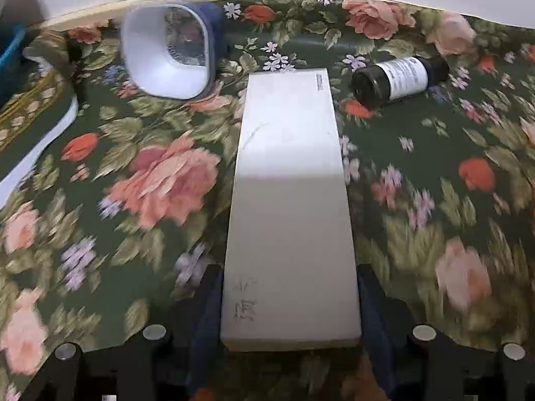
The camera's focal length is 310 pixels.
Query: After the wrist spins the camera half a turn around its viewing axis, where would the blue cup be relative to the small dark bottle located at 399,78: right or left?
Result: right
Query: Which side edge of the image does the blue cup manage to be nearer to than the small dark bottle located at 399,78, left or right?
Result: left
